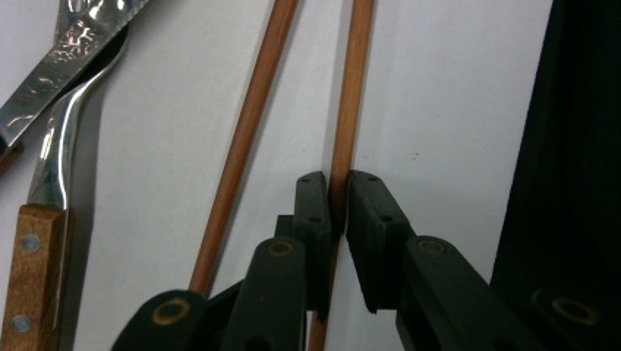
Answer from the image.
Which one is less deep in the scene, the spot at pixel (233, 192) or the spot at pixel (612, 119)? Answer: The spot at pixel (233, 192)
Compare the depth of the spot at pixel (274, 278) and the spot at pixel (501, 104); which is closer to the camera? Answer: The spot at pixel (274, 278)
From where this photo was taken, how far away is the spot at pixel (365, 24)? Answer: 10.6 centimetres
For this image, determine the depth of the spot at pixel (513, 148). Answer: 11.0 centimetres
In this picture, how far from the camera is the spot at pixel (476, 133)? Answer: 11.0 centimetres
